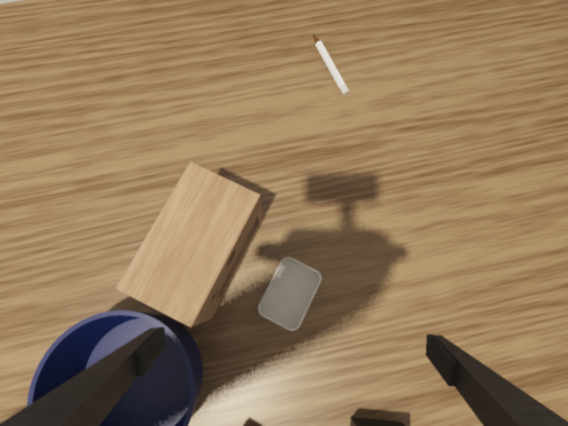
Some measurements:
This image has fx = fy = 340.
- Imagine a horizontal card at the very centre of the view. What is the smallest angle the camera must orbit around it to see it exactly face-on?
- About 13°
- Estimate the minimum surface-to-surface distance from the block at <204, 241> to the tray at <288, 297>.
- About 1.5 in
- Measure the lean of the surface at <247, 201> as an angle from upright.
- About 90°
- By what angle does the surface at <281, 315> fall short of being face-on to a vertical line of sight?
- About 1°
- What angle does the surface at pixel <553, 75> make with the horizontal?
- About 0°
